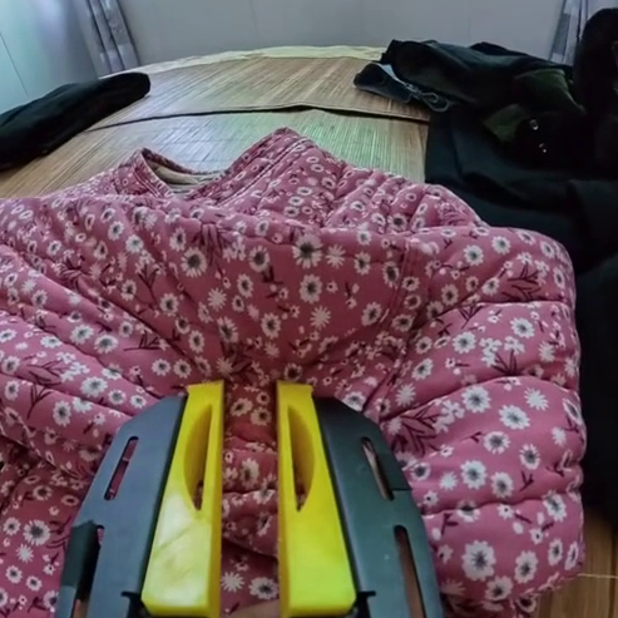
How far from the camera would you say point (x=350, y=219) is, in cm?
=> 28.0 cm
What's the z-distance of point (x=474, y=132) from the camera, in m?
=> 0.496 m
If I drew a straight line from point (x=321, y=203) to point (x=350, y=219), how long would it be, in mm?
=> 37 mm
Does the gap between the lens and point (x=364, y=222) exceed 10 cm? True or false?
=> true
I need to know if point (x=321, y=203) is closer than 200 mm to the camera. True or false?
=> false
